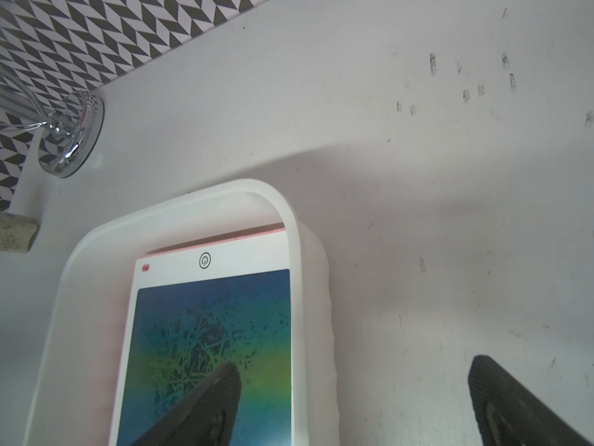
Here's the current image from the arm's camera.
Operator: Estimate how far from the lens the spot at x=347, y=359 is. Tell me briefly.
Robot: Seen from the camera, the spot at x=347, y=359 lies at a depth of 17.3cm.
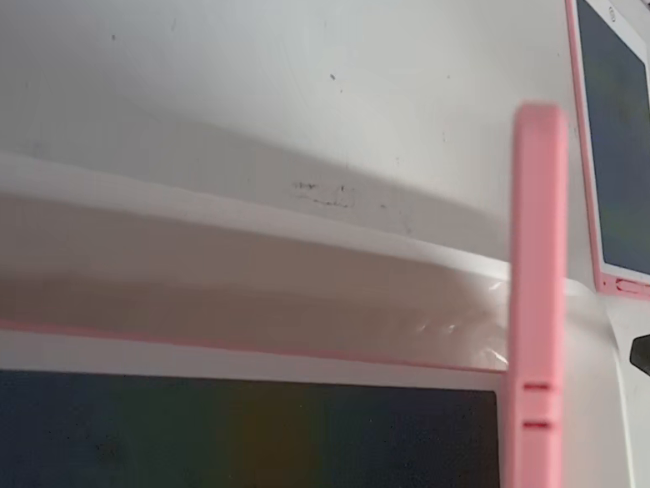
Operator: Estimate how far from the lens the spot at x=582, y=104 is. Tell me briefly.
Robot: Seen from the camera, the spot at x=582, y=104 lies at a depth of 50.4cm.
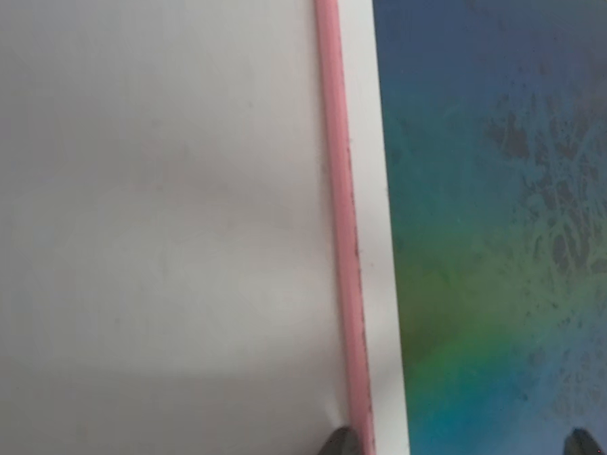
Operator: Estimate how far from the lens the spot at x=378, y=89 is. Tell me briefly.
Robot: Seen from the camera, the spot at x=378, y=89 lies at a depth of 10.2cm.
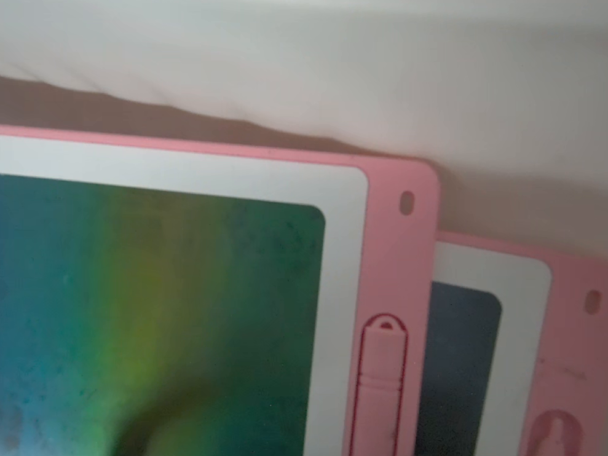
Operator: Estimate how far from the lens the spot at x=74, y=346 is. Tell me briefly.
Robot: Seen from the camera, the spot at x=74, y=346 lies at a depth of 8.7cm.
